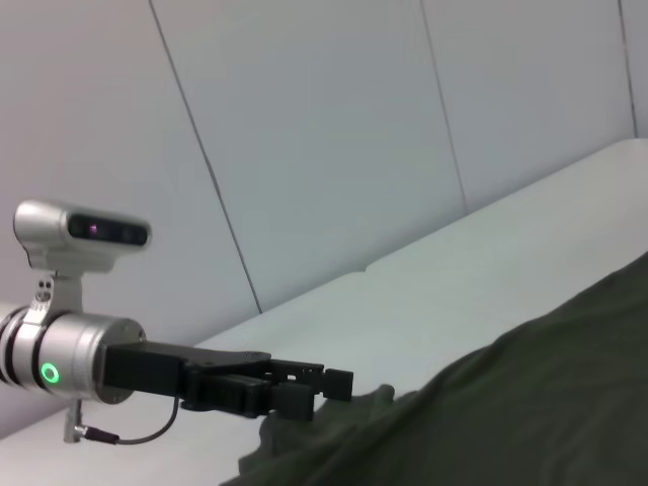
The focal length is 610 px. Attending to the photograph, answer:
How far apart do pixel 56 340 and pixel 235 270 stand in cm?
46.5

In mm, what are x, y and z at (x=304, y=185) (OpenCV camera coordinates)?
(-37, -86, 880)

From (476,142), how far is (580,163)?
0.699ft

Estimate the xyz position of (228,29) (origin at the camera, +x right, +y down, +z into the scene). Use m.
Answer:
(-0.129, -0.276, 0.789)

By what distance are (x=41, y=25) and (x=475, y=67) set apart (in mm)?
613

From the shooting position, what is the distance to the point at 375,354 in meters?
0.659

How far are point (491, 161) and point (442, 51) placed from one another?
20.1cm

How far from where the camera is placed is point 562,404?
49.2 cm

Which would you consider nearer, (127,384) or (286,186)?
(127,384)

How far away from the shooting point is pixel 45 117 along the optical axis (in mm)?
720

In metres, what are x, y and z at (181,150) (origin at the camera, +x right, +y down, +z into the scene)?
(-0.191, -0.123, 0.796)

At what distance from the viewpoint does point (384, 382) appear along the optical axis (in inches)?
23.72

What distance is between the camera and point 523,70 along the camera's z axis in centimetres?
100.3

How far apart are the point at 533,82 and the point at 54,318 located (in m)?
0.854

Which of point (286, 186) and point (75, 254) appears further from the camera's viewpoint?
point (286, 186)

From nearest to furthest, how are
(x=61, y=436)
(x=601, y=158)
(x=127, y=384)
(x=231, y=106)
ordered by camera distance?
1. (x=127, y=384)
2. (x=61, y=436)
3. (x=231, y=106)
4. (x=601, y=158)

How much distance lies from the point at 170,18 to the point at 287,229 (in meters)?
0.313

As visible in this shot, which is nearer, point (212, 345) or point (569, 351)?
point (569, 351)

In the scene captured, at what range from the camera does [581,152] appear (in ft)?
3.580

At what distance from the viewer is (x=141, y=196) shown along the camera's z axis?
0.786 meters

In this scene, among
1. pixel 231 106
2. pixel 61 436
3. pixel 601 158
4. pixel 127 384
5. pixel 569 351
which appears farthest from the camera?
pixel 601 158

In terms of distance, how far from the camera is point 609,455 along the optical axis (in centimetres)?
42.7

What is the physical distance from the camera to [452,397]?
0.537 meters
